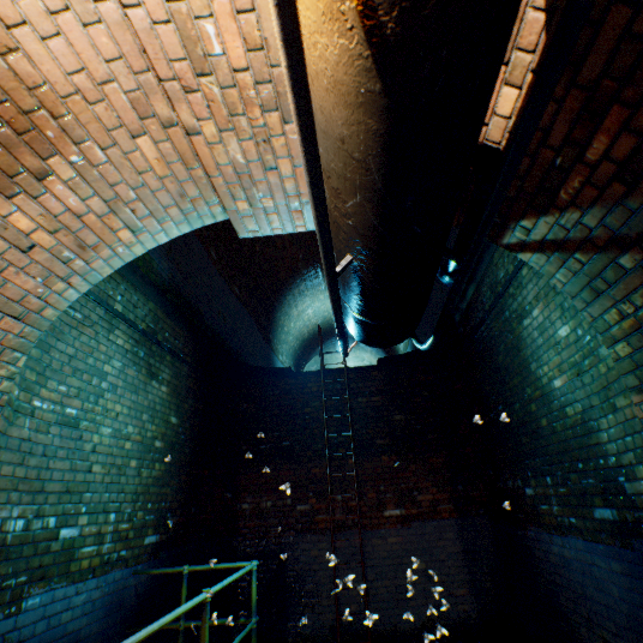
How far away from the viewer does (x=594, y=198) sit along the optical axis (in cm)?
192

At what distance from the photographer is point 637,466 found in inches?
99.5

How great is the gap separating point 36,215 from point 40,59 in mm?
853

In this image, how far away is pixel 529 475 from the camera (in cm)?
433

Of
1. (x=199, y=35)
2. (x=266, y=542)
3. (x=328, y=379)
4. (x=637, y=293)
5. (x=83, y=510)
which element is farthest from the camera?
(x=328, y=379)

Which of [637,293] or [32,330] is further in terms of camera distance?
[32,330]

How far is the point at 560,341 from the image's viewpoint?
3414 mm

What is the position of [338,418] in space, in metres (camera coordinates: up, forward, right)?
(-1.74, 6.81, 0.33)

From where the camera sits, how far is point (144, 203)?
2.65 metres

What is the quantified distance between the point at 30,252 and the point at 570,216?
3.19 metres

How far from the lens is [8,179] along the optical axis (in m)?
2.11

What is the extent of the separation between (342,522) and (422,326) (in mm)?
5570

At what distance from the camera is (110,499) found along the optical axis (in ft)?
13.4

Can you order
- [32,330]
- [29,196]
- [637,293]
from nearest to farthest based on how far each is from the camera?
[637,293], [29,196], [32,330]

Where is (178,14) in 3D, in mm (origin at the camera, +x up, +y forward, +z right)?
(1302, 1687, -606)

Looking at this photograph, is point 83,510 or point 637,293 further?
point 83,510

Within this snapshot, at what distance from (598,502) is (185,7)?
4258 mm

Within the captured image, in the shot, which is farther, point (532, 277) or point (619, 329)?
point (532, 277)

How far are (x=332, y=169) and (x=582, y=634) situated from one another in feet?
15.8

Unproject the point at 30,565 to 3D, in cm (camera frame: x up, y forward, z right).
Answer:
(-193, 309, -228)

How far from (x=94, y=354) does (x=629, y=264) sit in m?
4.58

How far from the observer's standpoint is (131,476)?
448cm

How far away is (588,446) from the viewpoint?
10.3 ft
